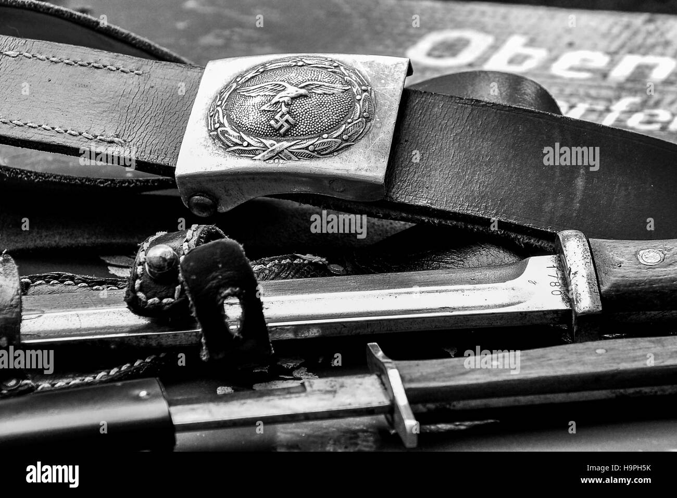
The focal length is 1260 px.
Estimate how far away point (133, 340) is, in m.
0.311
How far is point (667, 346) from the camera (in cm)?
30.3
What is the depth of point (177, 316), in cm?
31.3
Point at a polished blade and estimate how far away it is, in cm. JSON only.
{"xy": [329, 304], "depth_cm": 31.7}
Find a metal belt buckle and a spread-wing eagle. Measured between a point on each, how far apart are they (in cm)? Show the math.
Metal belt buckle: pixel (290, 129), depth ≈ 34.7 cm
Spread-wing eagle: pixel (290, 90), depth ≈ 35.2 cm
Difference in the image plane ≈ 1.1 cm
Depth difference = 35.2 − 34.7 = 0.5 cm
Distance = √(difference in the image plane² + depth difference²) = √(1.1² + 0.5²) = 1.2 cm
